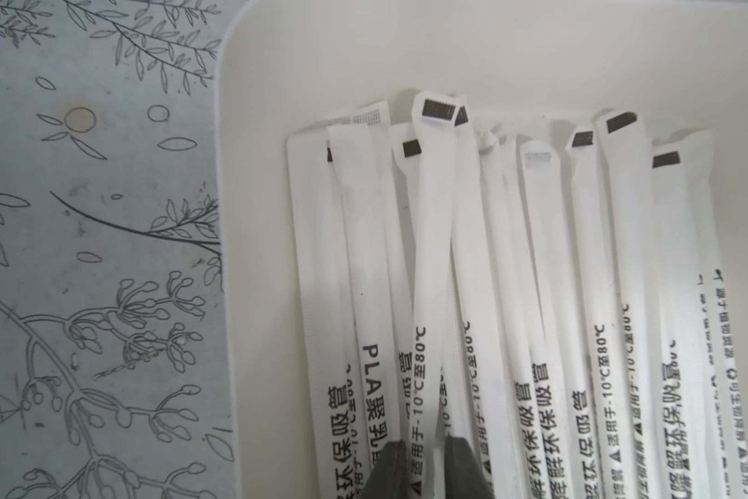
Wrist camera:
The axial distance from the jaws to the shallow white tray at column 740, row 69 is 6 centimeters.
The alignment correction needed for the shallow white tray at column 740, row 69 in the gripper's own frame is 11 centimeters to the right and 10 centimeters up.
